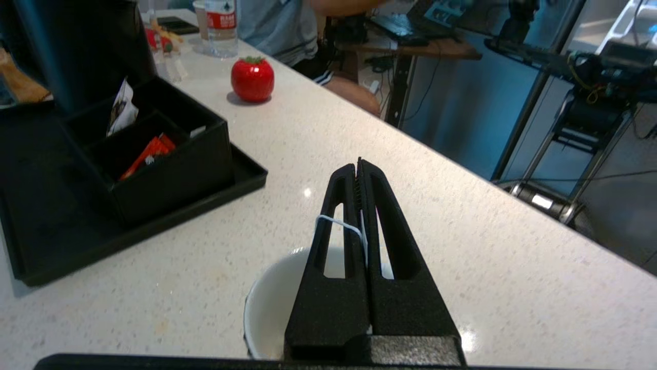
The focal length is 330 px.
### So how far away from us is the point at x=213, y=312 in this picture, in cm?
27.0 cm

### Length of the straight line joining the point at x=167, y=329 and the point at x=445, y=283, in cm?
24.0 cm

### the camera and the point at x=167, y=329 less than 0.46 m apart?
yes

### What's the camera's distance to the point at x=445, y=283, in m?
0.306 m

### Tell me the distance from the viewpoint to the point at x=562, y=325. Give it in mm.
276 mm

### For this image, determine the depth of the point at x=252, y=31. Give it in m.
1.131 m

